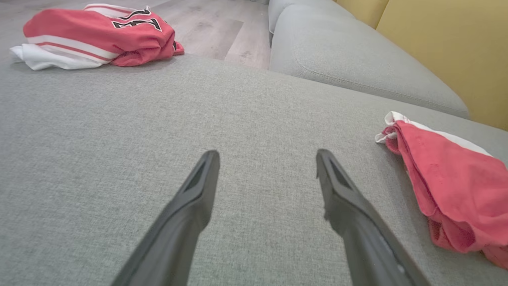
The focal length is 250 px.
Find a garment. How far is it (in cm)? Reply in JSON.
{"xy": [100, 34], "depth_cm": 30.1}
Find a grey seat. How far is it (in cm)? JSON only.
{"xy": [329, 49], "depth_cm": 72.2}
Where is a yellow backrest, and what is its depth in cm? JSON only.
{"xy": [497, 37], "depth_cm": 71.9}
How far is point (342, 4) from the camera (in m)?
2.272
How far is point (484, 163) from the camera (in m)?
0.245
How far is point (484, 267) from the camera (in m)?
0.201
